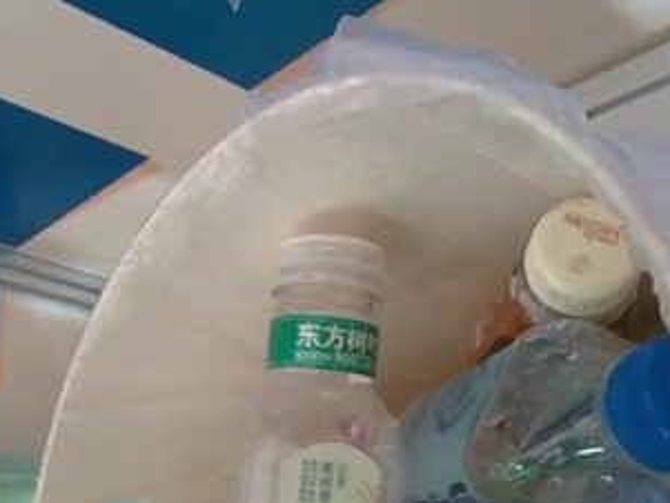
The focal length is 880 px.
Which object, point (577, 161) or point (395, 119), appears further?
point (395, 119)

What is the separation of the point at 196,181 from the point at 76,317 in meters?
0.679

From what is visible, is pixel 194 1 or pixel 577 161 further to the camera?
pixel 194 1

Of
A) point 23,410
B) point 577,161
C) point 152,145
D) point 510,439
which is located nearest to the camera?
point 577,161

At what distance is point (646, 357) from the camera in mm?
212

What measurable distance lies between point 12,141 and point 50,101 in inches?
2.74

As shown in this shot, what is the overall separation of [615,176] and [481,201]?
4.62 inches

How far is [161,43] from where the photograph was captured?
558mm

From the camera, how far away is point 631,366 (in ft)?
0.709

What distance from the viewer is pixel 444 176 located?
0.943 feet

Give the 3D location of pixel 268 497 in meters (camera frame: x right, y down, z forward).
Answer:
(-0.021, 0.079, 0.276)

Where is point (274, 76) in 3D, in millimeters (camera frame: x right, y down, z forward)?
(-41, -114, 593)

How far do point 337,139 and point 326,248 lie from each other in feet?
0.168

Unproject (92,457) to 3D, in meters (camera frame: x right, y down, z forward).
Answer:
(-0.094, 0.080, 0.327)

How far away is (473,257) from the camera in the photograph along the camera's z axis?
1.092ft

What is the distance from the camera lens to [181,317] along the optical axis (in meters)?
0.330

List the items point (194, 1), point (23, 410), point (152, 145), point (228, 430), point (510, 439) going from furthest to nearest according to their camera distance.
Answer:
1. point (23, 410)
2. point (152, 145)
3. point (194, 1)
4. point (228, 430)
5. point (510, 439)

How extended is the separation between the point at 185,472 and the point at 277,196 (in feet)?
0.413

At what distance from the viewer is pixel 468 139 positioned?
256 mm

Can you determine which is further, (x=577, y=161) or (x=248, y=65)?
(x=248, y=65)

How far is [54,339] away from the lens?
0.899m

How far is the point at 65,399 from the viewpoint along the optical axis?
0.321 meters
